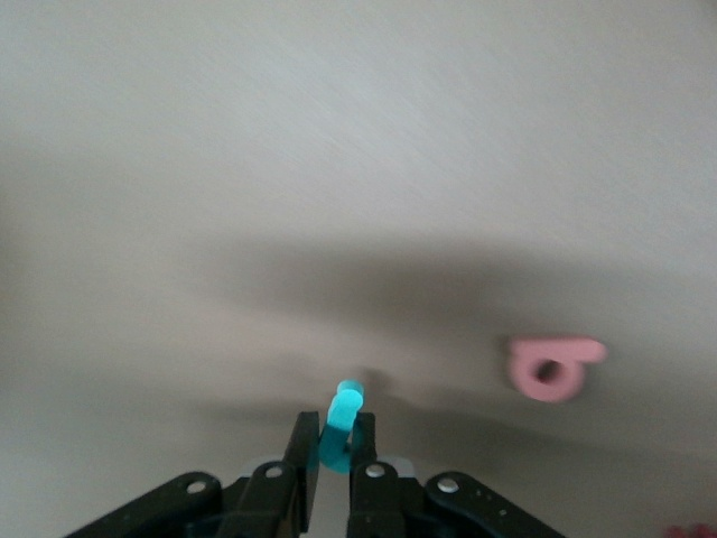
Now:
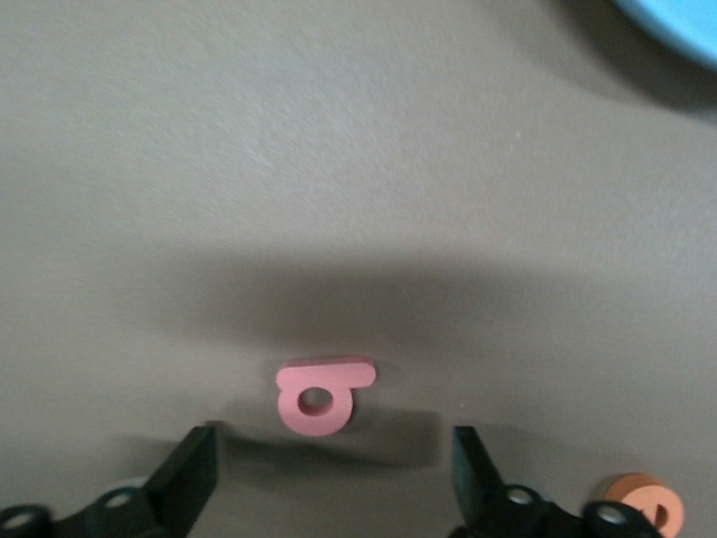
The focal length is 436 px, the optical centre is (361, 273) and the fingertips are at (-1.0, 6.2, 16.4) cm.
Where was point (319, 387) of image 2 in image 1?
[550, 359]
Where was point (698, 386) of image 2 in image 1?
out of view
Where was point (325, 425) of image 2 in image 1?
[557, 392]
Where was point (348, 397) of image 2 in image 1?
[579, 369]
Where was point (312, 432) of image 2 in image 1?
[544, 397]
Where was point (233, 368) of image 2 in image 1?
[464, 339]
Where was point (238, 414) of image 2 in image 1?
[469, 379]
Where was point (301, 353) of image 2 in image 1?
[533, 330]
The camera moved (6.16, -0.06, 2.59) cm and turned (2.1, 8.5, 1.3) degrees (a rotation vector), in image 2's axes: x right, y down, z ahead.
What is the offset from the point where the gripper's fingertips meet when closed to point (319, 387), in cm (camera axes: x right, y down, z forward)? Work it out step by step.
In image 1: (550, 359)
Lens distortion: small
With the camera's turn undone = (550, 359) rotated by (-2.1, -8.5, -1.3) degrees = (480, 367)
Shift in x = 480 - 319 = 161 px
Pixels from centre = 480 - 361 = 119 px
Depth = (focal length * move right - pixels from centre * move ahead) / shift = (436 * 6.16 - 119 * 2.59) / 161 = (2685.76 - 308.21) / 161 = 2377.55 / 161 = 14.8 cm
Right of the camera = (x - centre x) * depth / focal length = (319 - 361) * 14.8 / 436 = -1.4 cm
Down from the camera = (y - centre y) * depth / focal length = (387 - 273) * 14.8 / 436 = 3.9 cm
From the fingertips = (right, down, depth) - fingertips = (-1.4, 3.9, 14.8) - (-1.0, 6.2, 16.4) = (-0.4, -2.3, -1.6) cm
Would the fingertips close on that exact spot? no
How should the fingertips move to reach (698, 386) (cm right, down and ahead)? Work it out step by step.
In image 1: out of view, so can't triangulate
Estimated depth: about 15.7 cm
Right of the camera: about 12.3 cm
Down from the camera: about 4.1 cm
From the fingertips = (right, down, depth) - fingertips = (12.3, 4.1, 15.7) - (-1.0, 6.2, 16.4) = (13.3, -2.1, -0.7) cm
Would the fingertips close on that exact spot? no
